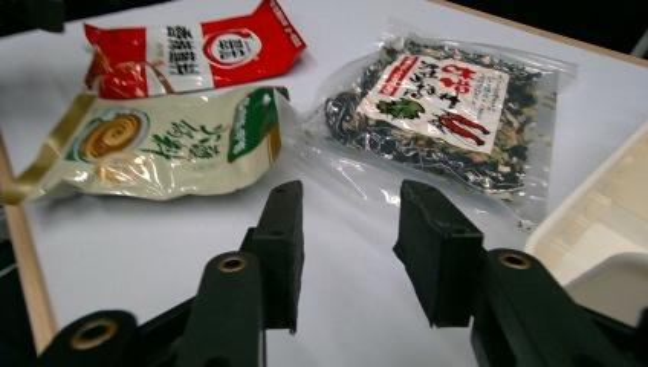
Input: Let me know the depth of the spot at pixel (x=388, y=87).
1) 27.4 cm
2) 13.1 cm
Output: 1
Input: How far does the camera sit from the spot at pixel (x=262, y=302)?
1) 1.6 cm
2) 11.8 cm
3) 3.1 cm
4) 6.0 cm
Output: 4
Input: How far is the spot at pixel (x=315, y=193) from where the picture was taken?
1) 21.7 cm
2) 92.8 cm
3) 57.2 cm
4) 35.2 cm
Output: 1
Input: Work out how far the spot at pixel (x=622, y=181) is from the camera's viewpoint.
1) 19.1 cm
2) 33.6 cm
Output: 1
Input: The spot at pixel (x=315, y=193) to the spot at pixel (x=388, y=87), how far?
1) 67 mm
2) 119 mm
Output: 2
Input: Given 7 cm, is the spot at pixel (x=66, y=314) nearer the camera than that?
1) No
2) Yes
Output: 1
